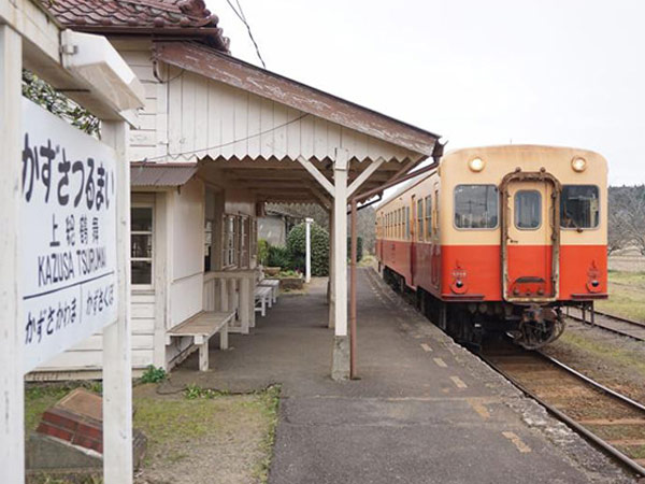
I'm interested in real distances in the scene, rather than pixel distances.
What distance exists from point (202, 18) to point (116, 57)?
4.18 m

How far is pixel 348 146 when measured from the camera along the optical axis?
267 inches

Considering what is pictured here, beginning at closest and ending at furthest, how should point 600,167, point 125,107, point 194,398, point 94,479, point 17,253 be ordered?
point 17,253, point 125,107, point 94,479, point 194,398, point 600,167

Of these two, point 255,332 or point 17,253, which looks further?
point 255,332

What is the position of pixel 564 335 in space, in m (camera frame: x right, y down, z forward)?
(4.86, 1.86, 12.18)

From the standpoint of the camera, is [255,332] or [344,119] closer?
[344,119]

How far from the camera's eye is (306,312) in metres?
13.0

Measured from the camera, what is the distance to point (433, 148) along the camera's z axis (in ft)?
21.8

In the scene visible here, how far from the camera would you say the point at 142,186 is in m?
6.63

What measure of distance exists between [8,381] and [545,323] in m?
8.66

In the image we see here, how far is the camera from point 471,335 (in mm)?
10094

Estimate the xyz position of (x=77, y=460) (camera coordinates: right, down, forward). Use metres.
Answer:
(-1.66, 1.49, 4.14)

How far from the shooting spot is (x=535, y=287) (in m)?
8.75

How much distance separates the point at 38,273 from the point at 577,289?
805 centimetres

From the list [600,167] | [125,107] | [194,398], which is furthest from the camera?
[600,167]

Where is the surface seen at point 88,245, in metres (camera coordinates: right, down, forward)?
(-1.07, 0.02, 2.78)

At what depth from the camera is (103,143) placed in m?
3.09

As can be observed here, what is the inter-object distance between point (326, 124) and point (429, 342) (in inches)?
160

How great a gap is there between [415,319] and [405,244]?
102 inches

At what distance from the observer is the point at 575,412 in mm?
6828

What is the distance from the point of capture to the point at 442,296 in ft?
29.1

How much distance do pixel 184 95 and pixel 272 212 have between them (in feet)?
71.2
